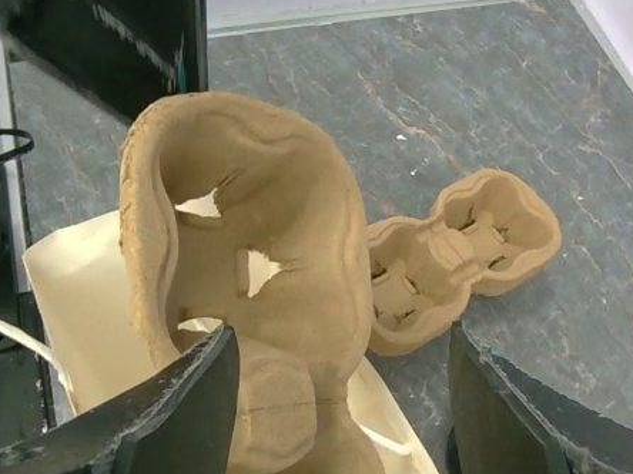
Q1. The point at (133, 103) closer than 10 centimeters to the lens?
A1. Nope.

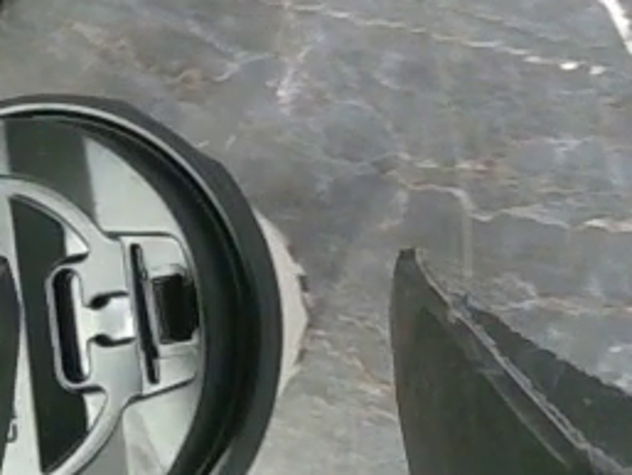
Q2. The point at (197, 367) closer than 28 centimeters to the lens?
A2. Yep.

